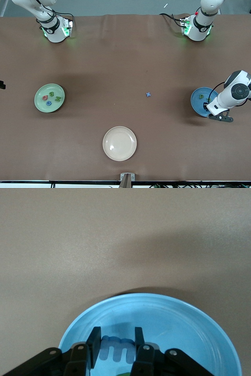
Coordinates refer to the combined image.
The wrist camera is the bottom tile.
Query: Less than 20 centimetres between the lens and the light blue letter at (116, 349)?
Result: yep
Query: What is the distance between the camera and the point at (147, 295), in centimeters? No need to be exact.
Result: 15
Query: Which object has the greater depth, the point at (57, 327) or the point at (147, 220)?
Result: point at (57, 327)
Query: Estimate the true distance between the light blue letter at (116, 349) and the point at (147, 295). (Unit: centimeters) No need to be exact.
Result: 6
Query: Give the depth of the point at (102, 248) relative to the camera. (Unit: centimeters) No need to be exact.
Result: 17
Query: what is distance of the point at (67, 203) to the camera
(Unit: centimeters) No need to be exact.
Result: 16
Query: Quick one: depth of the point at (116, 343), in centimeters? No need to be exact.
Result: 15
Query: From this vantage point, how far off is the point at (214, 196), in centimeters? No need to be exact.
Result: 15
